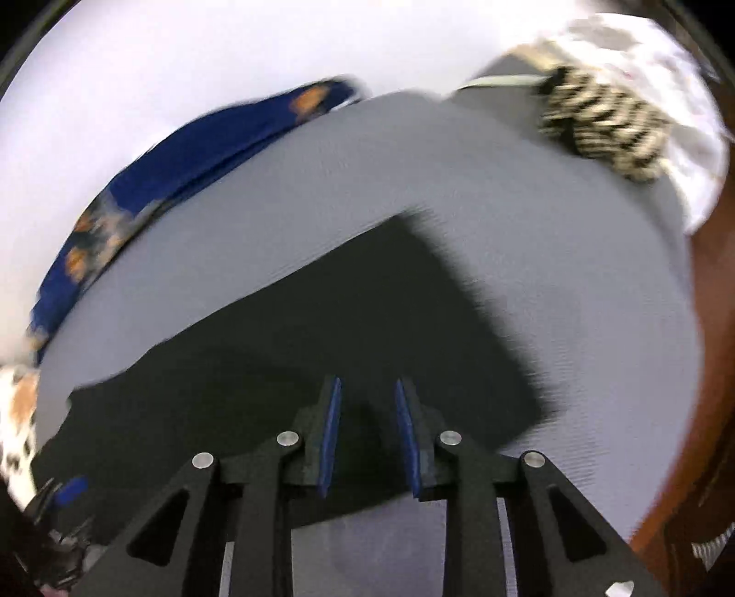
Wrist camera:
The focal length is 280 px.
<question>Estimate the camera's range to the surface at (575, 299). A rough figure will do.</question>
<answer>0.17 metres</answer>
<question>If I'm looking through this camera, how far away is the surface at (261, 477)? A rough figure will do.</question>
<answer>0.06 metres</answer>
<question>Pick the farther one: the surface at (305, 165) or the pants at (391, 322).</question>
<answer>The surface at (305, 165)</answer>
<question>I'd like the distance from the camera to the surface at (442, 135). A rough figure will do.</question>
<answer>0.30 metres</answer>
